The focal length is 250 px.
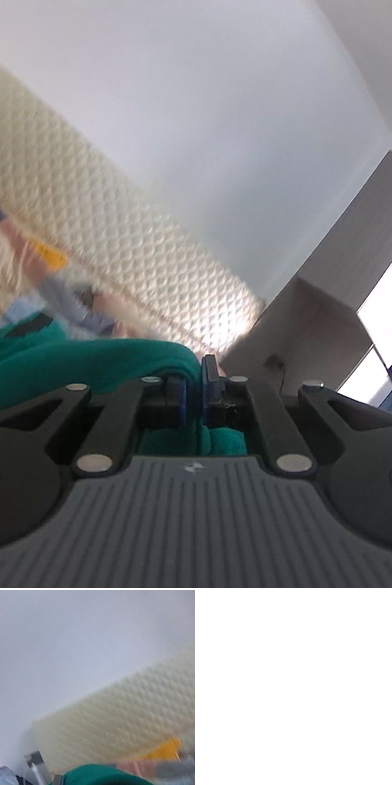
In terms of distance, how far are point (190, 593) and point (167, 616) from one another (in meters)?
0.196

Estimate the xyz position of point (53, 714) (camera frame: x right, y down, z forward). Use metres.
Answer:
(-0.262, 0.159, 1.460)

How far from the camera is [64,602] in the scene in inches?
58.64

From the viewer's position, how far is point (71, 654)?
1.487 metres

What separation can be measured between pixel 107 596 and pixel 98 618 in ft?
0.484

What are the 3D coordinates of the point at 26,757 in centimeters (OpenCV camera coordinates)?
(-48.7, 48.0, 160.7)

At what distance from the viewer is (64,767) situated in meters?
1.403

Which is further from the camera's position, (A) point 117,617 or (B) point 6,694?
(B) point 6,694

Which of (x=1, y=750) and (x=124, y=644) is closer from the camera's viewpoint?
(x=124, y=644)

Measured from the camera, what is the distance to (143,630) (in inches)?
53.00

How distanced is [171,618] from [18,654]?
0.996 m

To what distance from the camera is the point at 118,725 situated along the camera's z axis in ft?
4.266

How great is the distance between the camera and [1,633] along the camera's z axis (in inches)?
64.30

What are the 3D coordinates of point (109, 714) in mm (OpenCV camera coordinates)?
(64, 143, 1323)

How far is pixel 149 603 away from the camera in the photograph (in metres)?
1.336

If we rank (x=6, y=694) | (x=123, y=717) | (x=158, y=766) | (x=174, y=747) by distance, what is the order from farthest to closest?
(x=6, y=694)
(x=123, y=717)
(x=174, y=747)
(x=158, y=766)

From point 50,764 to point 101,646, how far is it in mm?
777

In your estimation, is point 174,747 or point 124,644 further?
point 124,644

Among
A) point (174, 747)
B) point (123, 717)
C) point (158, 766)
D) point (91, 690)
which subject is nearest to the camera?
point (158, 766)

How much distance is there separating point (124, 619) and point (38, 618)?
0.567m

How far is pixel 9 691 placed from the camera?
1.642 meters

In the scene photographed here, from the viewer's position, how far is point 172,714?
1199 millimetres

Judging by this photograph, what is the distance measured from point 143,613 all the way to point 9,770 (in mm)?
1326
